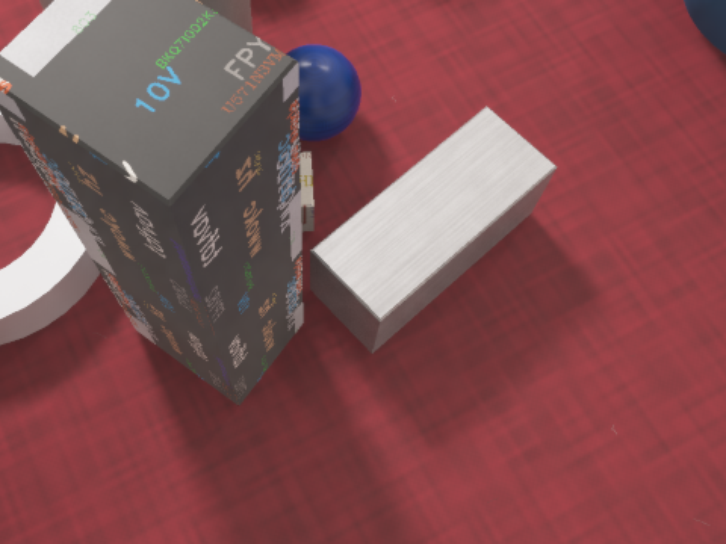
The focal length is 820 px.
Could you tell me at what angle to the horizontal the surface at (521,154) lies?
0 degrees
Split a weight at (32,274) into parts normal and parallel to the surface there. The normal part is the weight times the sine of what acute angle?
90 degrees
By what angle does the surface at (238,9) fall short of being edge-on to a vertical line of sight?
1 degree
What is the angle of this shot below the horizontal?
68 degrees
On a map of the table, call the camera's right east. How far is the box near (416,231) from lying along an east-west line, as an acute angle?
43 degrees
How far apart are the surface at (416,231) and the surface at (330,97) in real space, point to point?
69 mm
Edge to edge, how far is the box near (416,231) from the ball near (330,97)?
39 mm
